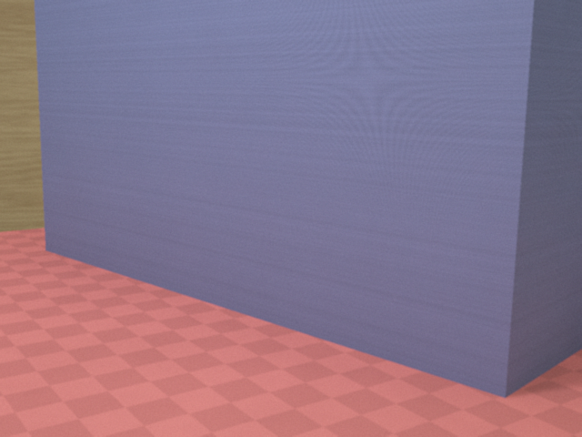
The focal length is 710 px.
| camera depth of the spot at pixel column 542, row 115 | 0.301 meters |
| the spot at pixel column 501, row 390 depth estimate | 0.311 meters |
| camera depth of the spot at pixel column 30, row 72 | 2.795 meters |
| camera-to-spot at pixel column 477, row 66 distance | 0.301 meters |
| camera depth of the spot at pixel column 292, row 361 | 0.348 meters |
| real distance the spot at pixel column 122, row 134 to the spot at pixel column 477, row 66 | 0.267 meters |
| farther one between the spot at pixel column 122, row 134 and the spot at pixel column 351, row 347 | The spot at pixel column 122, row 134 |
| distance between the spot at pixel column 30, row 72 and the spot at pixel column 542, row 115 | 2.788 meters |
